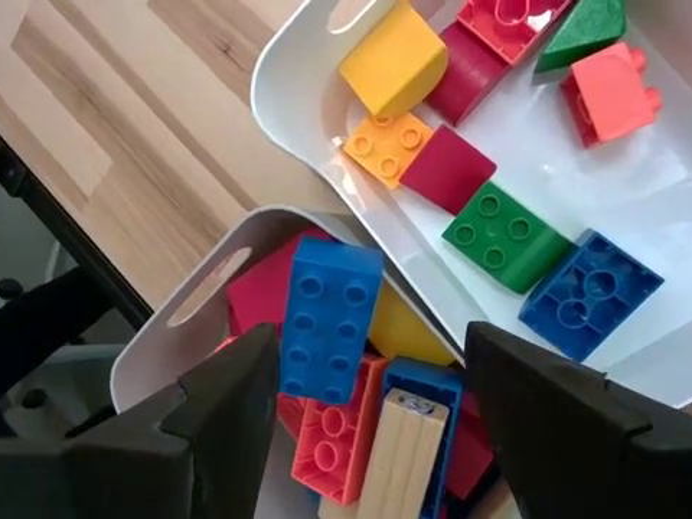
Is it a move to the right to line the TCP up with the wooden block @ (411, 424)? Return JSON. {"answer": true}
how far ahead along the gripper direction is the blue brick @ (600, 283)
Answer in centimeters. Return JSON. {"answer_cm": 8.5}
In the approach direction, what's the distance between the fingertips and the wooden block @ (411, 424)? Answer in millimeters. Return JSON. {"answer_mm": 57}
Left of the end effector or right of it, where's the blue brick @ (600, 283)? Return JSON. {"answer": "right"}
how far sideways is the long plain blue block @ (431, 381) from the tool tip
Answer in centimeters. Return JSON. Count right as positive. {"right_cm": 2.8}
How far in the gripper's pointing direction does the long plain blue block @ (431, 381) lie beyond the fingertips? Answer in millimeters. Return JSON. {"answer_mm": 71}
